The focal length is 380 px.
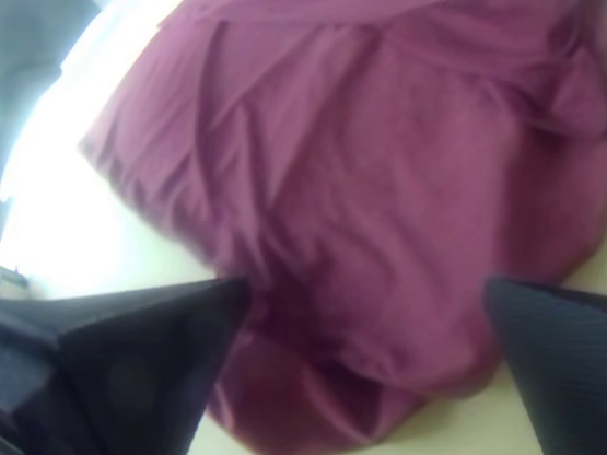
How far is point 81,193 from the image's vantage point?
18.15 inches

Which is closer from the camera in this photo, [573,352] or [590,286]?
[573,352]

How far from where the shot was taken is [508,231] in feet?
0.584

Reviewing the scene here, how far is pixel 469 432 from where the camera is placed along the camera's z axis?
0.173 metres

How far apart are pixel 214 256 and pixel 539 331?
259mm

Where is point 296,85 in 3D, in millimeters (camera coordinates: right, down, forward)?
(-8, -125, 317)

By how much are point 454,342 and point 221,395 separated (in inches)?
5.37

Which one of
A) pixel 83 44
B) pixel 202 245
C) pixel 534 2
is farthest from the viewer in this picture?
pixel 83 44

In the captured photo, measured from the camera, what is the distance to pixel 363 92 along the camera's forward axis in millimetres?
278

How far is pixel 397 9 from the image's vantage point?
0.925 feet

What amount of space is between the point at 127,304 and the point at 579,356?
0.088m

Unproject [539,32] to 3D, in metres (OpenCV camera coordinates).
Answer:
(0.159, -0.134, 0.195)

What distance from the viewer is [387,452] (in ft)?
0.625

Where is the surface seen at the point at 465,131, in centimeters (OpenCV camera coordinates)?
(10.3, -6.1, 21.9)

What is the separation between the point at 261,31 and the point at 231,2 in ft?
0.416

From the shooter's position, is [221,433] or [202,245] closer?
[221,433]

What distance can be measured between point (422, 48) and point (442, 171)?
0.105 meters

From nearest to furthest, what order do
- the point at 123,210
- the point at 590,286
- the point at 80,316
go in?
the point at 80,316
the point at 590,286
the point at 123,210

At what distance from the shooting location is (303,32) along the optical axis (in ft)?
1.136

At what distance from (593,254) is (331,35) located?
287mm

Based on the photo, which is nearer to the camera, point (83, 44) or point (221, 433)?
point (221, 433)

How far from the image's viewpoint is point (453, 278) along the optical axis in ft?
0.641

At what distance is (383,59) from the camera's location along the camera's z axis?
277 mm
